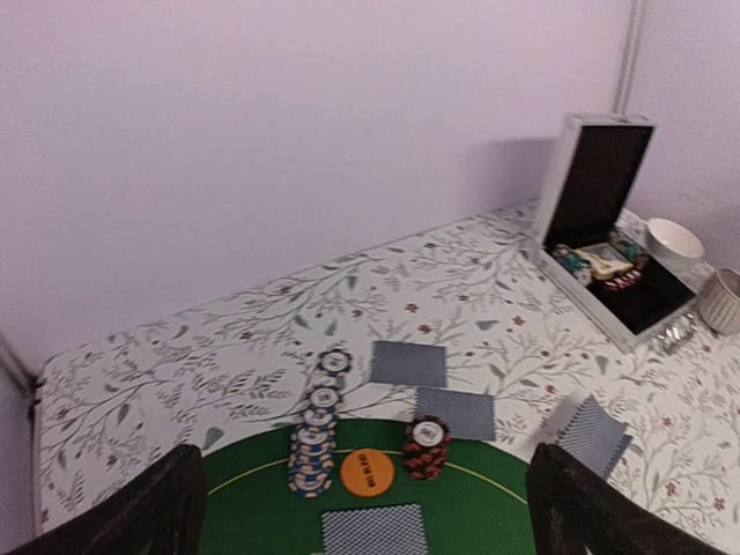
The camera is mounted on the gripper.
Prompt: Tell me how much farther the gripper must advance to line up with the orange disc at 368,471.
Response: About 157 mm

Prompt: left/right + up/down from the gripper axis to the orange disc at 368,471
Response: 1 mm to the right and 218 mm down

